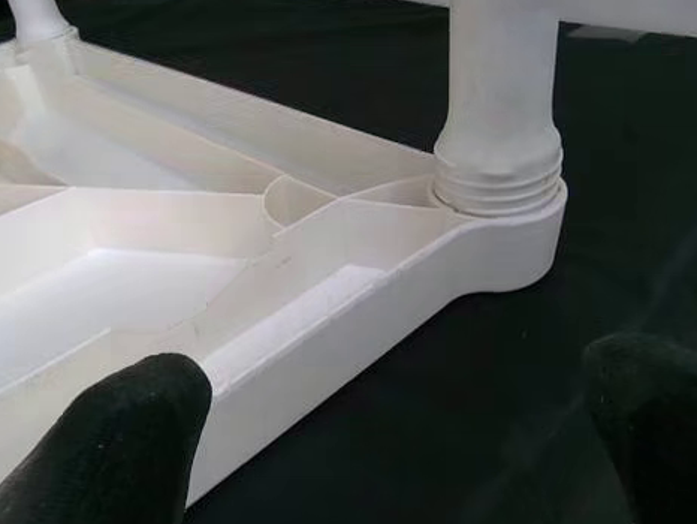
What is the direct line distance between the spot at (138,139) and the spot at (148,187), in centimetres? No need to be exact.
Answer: ~6 cm.
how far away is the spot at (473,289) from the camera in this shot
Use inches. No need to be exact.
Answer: ~10 in.
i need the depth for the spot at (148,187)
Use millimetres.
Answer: ~364 mm.
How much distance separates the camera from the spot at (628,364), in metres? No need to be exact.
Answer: ~0.09 m.
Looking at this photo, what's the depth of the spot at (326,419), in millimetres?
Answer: ~214 mm.
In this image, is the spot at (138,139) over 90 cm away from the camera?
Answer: No.
